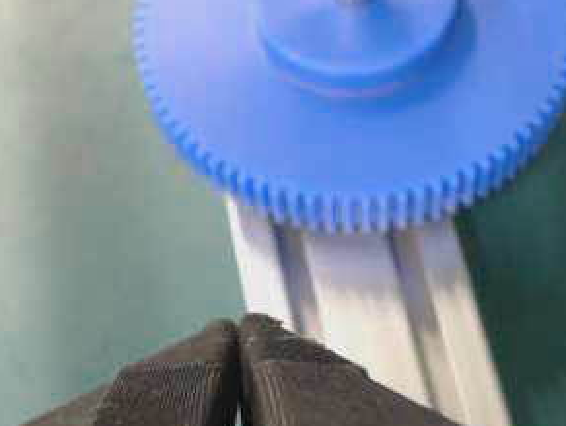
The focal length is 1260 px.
Input: Find out if the surface at (430, 286) is farther than 20 inches from the camera
(yes/no)
Output: no
Input: Find out if the surface at (374, 288) is farther than 20 inches from the camera
(yes/no)
Output: no
Input: Find out if the surface at (166, 61) is farther than 7 inches from the camera
(yes/no)
Output: yes
